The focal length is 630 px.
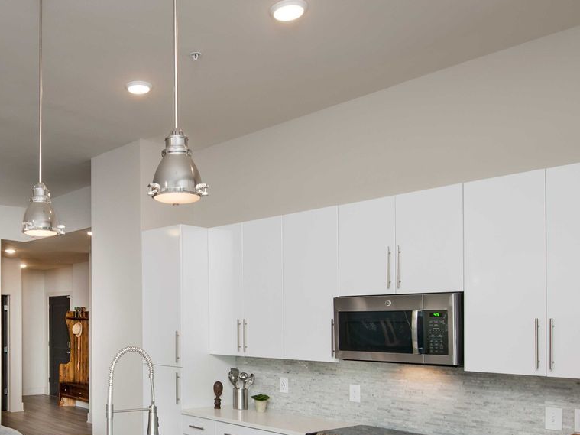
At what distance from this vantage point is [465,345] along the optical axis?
3.67 m

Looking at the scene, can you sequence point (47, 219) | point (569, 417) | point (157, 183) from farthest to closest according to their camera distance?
point (569, 417) > point (47, 219) > point (157, 183)

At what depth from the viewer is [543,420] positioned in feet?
12.1

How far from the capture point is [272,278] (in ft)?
14.9

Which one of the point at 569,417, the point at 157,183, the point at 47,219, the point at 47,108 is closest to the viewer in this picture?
the point at 157,183

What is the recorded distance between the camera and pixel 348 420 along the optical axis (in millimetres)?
4430

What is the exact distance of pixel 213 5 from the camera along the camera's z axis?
10.7 ft

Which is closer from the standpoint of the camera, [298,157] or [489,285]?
[489,285]

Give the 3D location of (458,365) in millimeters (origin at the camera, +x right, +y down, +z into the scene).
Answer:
(853, 815, 3663)

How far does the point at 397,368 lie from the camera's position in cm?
427

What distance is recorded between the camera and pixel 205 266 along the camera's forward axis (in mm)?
5013

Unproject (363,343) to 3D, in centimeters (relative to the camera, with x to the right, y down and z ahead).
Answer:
(41, 78, 399)

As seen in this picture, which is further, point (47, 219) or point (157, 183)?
point (47, 219)

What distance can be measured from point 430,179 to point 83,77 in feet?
7.38

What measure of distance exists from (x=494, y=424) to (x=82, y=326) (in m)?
8.32

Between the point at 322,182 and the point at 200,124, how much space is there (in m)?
1.03

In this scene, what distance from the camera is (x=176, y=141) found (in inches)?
86.8

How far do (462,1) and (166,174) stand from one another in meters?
1.96

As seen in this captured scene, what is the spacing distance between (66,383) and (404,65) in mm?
8756

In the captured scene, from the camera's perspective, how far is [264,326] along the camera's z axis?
15.0 ft

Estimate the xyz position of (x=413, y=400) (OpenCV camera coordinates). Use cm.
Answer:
(73, 116, 416)

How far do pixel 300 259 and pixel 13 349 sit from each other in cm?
739

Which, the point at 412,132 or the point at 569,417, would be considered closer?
the point at 569,417
